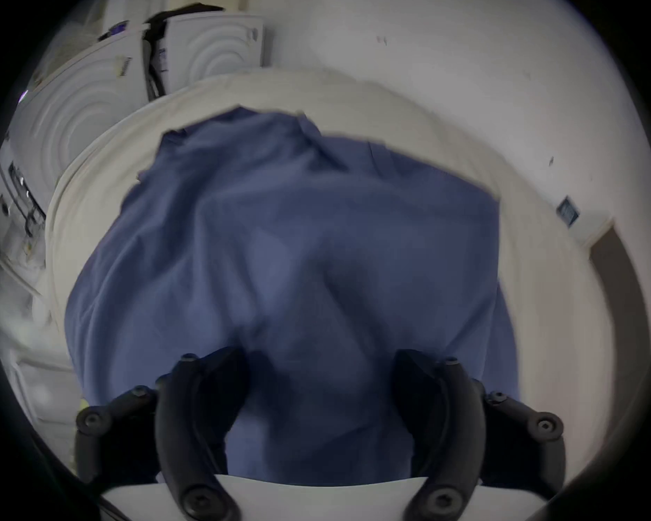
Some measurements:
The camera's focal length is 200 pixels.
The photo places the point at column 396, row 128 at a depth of 0.277 metres.
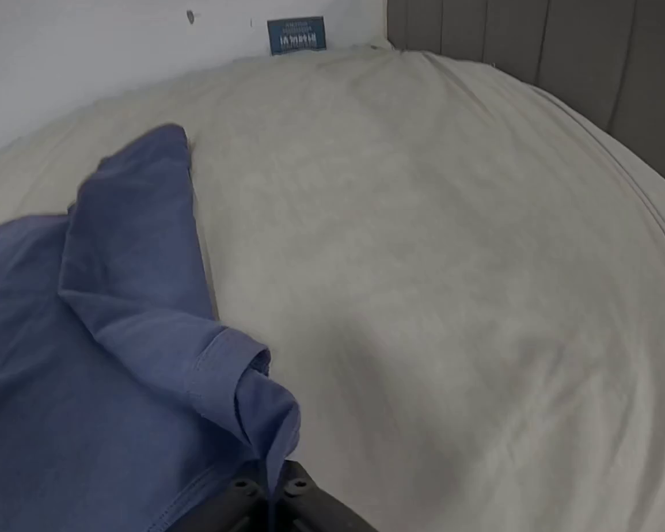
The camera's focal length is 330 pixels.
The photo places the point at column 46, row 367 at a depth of 0.133 metres.
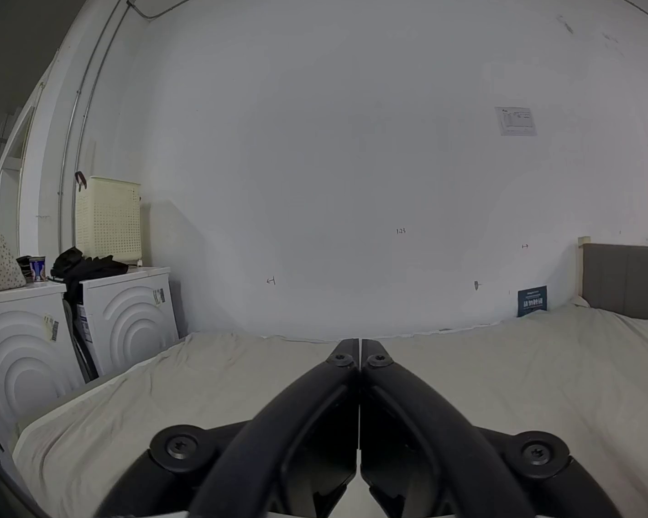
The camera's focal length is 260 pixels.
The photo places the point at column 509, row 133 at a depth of 0.939 metres.
